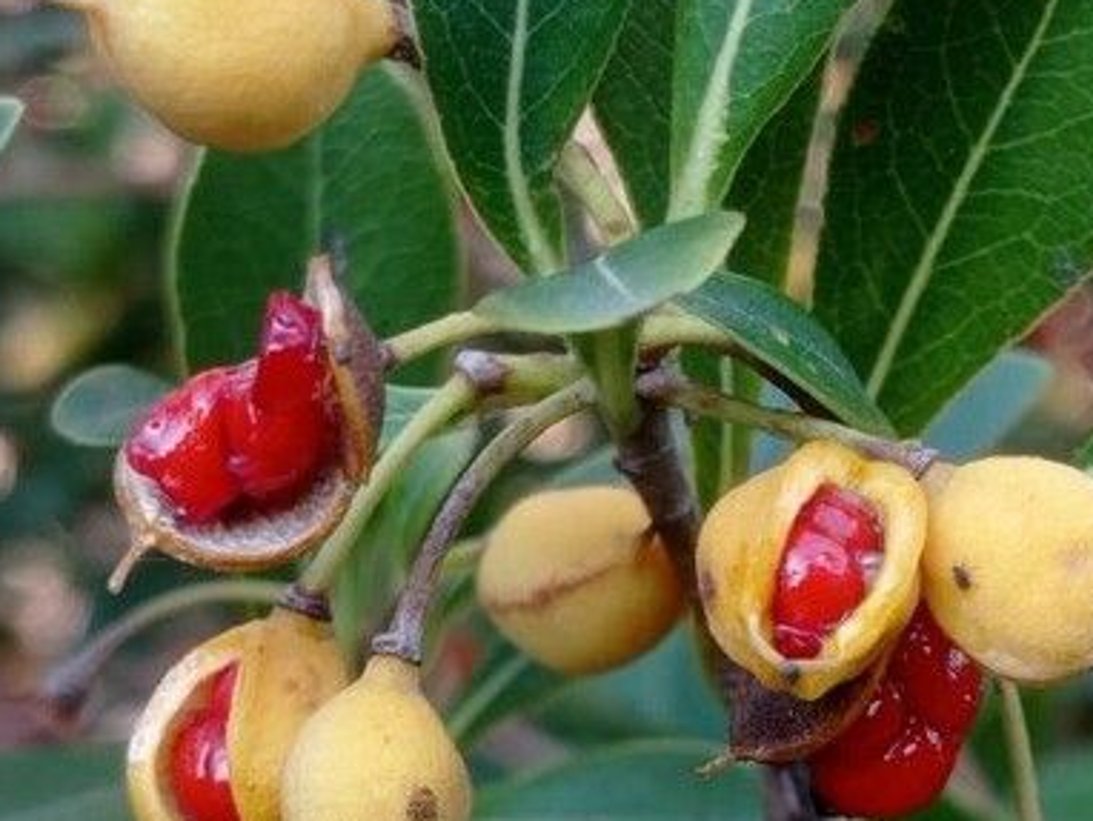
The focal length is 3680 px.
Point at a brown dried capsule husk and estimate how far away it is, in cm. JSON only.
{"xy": [313, 502], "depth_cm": 15.6}
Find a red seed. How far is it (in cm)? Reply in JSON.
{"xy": [210, 770], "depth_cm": 15.8}
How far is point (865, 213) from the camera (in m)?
0.190
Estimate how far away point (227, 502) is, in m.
0.155
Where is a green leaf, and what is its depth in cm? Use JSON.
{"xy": [1037, 67], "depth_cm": 18.3}
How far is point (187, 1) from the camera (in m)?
0.155
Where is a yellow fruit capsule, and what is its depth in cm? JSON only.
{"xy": [230, 18], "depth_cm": 15.5}
